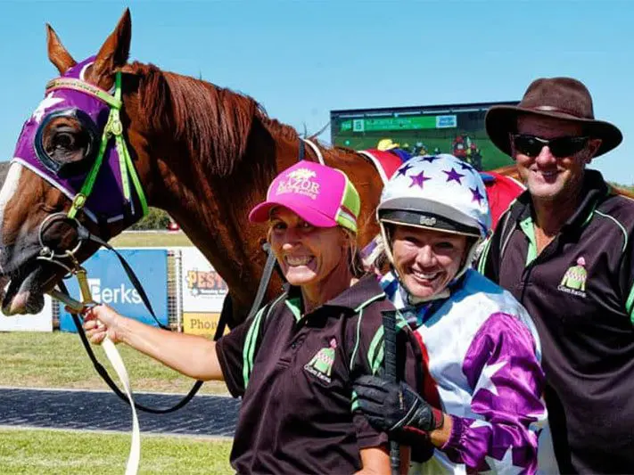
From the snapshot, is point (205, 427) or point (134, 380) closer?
point (205, 427)

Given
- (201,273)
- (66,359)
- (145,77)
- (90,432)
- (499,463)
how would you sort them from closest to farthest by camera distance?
1. (499,463)
2. (145,77)
3. (90,432)
4. (66,359)
5. (201,273)

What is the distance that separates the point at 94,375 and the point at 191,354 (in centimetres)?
897

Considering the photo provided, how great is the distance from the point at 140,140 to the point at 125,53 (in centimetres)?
37

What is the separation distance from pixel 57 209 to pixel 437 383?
1.90m

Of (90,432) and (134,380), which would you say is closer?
(90,432)

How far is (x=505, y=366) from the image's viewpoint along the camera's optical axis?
7.11 ft

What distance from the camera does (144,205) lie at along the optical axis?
372cm

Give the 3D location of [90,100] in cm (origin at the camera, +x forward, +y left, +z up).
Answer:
(358, 91, 55)

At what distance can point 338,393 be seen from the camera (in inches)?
89.7

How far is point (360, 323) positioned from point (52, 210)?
1.75m

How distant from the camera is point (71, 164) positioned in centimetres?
354

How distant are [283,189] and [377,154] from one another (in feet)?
5.86

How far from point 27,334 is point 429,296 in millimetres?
14445

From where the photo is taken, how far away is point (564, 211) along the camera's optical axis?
3.06m

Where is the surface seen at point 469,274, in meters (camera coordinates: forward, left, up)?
(2.45, -0.42, -0.10)

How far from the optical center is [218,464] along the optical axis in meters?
6.79

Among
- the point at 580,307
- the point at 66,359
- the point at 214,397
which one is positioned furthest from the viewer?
the point at 66,359

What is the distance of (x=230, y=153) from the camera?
375 centimetres

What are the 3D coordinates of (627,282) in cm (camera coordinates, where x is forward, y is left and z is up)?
(287, -100, -15)

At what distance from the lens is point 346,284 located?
2.50 metres

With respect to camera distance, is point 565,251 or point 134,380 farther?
point 134,380

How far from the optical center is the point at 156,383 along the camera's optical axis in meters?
10.6
